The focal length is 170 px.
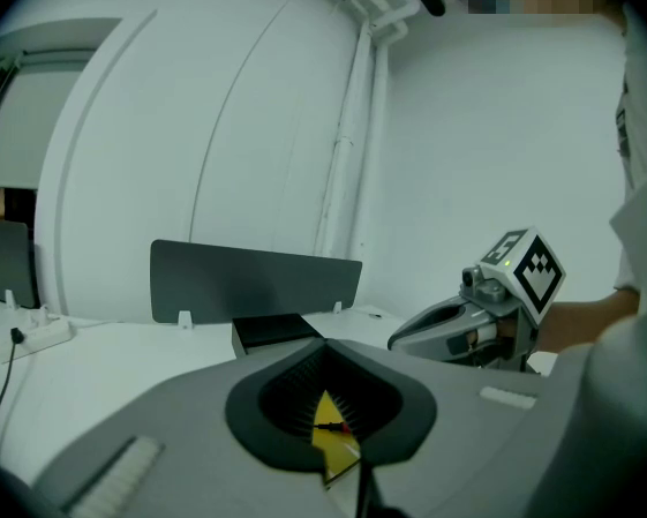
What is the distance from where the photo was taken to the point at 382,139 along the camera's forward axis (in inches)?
34.17

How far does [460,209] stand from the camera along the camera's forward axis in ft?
2.335

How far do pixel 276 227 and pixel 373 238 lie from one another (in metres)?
0.627

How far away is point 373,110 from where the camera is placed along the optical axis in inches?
33.10

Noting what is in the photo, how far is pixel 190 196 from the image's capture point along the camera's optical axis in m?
0.460

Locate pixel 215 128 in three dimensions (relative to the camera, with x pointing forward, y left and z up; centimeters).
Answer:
(44.8, 37.0, 44.2)

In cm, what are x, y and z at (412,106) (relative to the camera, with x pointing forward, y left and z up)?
(88.3, -61.6, 104.9)

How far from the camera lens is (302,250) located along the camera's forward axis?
2.539 feet

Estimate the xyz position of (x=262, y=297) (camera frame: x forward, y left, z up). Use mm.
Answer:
(561, 205, -129)

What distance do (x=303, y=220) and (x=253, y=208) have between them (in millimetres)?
228

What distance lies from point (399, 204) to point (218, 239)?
93.9 centimetres

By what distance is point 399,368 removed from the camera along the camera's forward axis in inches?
2.45

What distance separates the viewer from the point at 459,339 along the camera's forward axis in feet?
0.419

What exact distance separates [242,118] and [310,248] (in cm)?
60.4

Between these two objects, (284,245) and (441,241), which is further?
(441,241)

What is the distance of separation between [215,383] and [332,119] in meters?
1.005

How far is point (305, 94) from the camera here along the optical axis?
1.984ft

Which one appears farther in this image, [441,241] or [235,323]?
[441,241]

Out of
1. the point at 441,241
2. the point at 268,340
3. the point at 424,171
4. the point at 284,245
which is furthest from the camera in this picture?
the point at 424,171

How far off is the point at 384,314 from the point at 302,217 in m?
0.656

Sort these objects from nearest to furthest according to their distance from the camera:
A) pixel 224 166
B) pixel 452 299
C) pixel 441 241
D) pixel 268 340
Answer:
1. pixel 452 299
2. pixel 268 340
3. pixel 224 166
4. pixel 441 241

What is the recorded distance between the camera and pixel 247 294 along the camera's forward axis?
1.726ft

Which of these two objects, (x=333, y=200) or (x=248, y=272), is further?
(x=333, y=200)
